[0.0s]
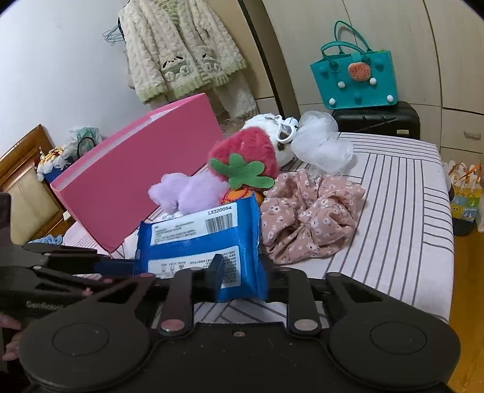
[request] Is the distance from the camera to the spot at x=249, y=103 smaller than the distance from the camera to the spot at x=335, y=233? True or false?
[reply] False.
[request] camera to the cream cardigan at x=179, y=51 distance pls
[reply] About 81.2 centimetres.
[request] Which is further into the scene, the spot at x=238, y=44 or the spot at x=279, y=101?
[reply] The spot at x=238, y=44.
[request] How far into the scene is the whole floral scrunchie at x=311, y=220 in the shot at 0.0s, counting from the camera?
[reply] About 14.8 centimetres.
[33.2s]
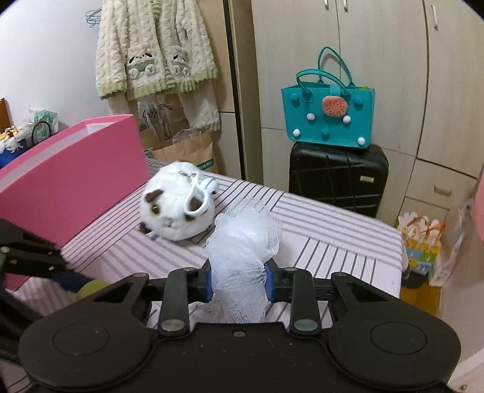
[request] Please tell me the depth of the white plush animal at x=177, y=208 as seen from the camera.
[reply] About 18.6 centimetres.
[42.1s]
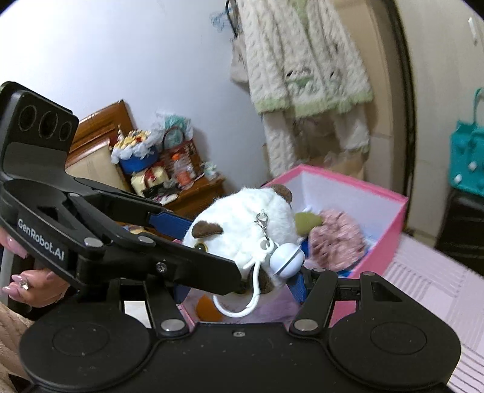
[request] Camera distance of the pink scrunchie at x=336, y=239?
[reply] About 29.7 centimetres.
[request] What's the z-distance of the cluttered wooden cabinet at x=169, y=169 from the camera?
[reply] About 112.5 centimetres.
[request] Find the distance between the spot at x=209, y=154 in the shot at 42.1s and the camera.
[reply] About 139.2 centimetres.
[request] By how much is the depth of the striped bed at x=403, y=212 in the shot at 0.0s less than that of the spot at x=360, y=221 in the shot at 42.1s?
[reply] 16.5 centimetres.
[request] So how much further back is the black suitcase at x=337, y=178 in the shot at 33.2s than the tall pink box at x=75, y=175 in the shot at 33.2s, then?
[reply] About 46.5 centimetres.
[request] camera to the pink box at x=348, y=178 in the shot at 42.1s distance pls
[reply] About 31.3 centimetres.
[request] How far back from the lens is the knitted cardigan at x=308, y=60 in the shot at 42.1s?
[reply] About 69.9 centimetres.
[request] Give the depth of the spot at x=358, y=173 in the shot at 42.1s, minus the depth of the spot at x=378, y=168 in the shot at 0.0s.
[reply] 80.5 centimetres.
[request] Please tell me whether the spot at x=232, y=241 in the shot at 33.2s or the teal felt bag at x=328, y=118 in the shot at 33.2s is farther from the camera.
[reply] The teal felt bag at x=328, y=118 in the shot at 33.2s.
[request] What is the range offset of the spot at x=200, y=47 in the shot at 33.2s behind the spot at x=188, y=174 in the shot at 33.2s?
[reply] About 63.4 centimetres.
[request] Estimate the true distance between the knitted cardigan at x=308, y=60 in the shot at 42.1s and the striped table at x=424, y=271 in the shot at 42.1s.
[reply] About 81.2 centimetres.
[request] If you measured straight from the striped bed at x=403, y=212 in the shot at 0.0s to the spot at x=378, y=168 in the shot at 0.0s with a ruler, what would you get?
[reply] About 7.4 centimetres.
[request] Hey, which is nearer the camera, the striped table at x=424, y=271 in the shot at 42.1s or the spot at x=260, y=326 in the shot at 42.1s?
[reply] The spot at x=260, y=326 in the shot at 42.1s.
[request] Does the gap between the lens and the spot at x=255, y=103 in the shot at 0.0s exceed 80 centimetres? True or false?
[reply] True.
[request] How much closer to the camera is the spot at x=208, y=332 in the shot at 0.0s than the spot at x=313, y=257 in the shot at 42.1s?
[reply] 25.4 centimetres.
